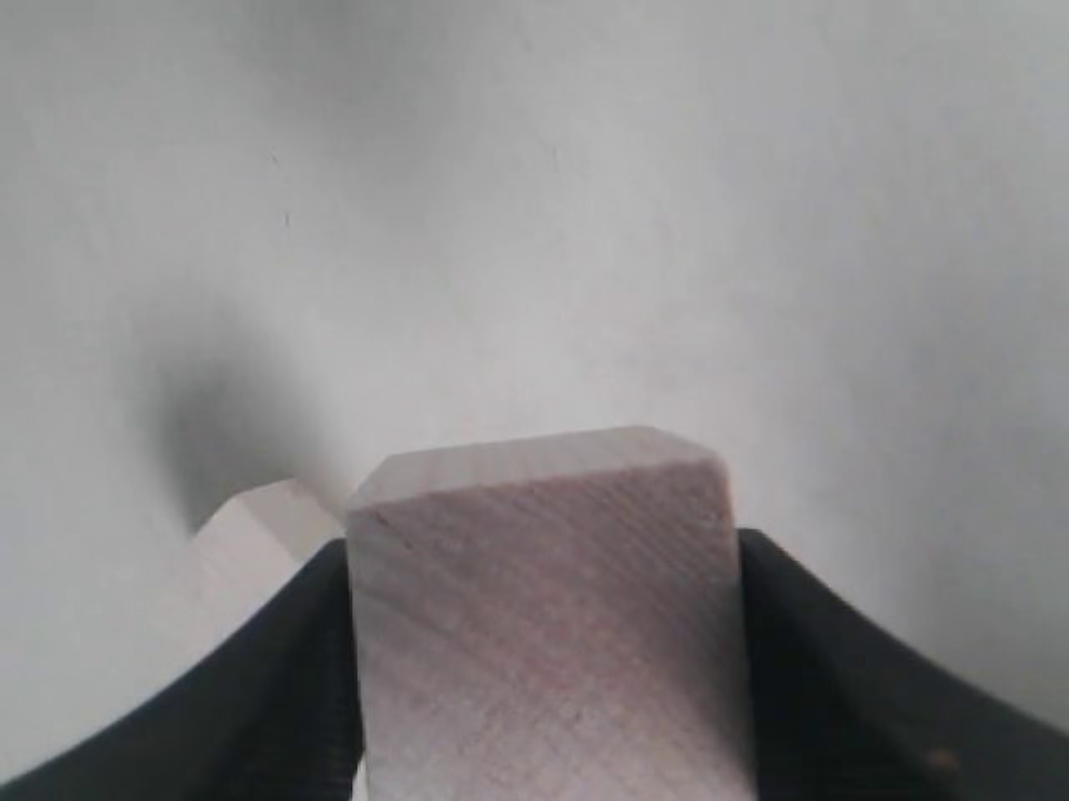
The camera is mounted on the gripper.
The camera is 22.8 centimeters above the table.
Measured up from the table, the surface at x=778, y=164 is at 0.0 centimeters.
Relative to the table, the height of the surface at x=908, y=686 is 15.0 centimeters.
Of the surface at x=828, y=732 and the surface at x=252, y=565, the surface at x=252, y=565 is lower.
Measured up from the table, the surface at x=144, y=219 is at 0.0 centimeters.
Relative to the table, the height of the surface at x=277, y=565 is 3.9 centimeters.
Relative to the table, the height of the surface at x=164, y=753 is 16.5 centimeters.
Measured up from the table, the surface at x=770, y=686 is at 13.4 centimeters.
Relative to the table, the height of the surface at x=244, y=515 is 3.8 centimeters.
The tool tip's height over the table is 10.9 centimeters.
